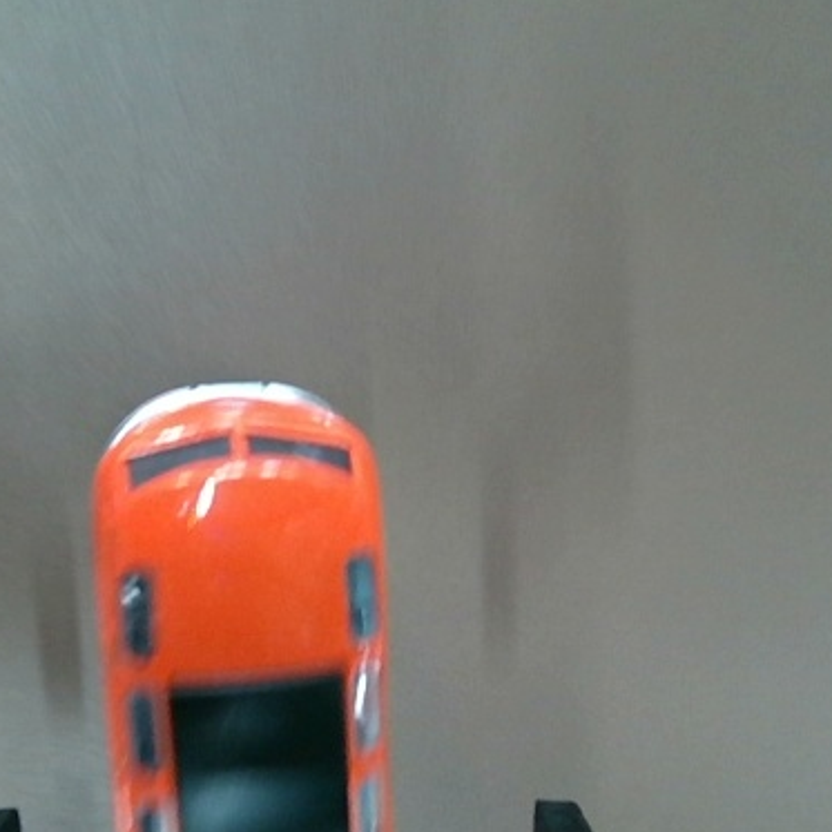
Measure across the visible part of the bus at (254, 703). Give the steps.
Physical span ≈ 4.8 cm
Opposite edges: (107, 709), (386, 699)
Span in pixels = √((386 - 107)² + (709 - 699)²) = 279 px
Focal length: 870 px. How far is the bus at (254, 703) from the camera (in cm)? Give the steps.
Distance = focal length × physical span / span in pixels = 870 × 4.8 / 279 = 15.0 cm
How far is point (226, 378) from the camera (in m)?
0.180
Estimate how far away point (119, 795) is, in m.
0.148
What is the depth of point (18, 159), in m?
0.169
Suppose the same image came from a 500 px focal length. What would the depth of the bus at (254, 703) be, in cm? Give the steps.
Distance = focal length × physical span / span in pixels = 500 × 4.8 / 279 = 8.6 cm
